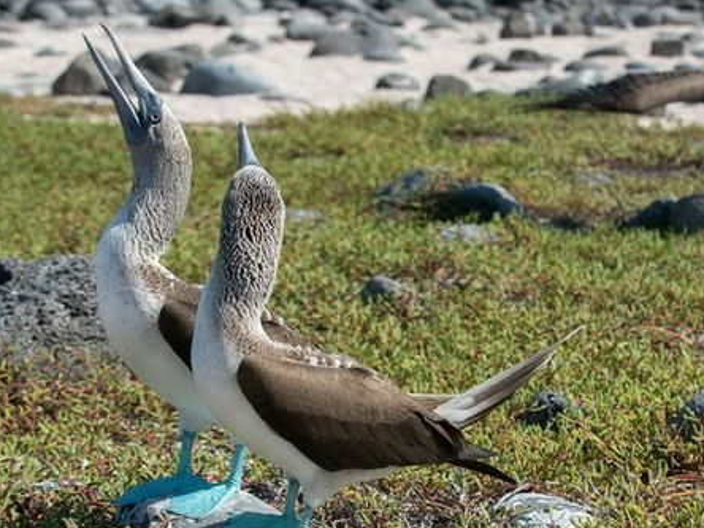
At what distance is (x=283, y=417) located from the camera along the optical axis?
2.95 m

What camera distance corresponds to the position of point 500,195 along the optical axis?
8208mm

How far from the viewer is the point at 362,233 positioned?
753cm

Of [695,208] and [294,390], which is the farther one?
[695,208]

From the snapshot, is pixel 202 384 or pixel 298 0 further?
pixel 298 0

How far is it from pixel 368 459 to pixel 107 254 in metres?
0.86

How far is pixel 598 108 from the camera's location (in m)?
7.89

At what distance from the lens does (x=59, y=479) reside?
3.97m

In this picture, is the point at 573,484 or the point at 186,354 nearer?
the point at 186,354

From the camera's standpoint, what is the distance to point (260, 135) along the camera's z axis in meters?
11.5

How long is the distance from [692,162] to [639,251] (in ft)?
9.95

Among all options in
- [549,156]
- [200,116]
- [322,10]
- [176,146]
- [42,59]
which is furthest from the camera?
[322,10]

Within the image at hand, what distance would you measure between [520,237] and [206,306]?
4724mm

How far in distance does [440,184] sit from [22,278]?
341 cm

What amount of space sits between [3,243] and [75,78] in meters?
6.81

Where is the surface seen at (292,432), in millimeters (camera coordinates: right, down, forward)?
(-131, 372, 2972)

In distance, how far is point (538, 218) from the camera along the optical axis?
827 cm

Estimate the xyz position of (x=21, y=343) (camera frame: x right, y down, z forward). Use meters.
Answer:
(-1.34, 0.32, 5.52)

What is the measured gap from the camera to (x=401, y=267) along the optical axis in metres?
6.80

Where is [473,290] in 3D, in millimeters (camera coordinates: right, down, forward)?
(583, 130, 6420)

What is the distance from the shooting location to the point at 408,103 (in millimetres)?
12856

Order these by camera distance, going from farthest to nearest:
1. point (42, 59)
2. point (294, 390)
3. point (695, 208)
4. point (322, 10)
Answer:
point (322, 10) > point (42, 59) > point (695, 208) > point (294, 390)

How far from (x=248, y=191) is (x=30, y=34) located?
19.9 meters
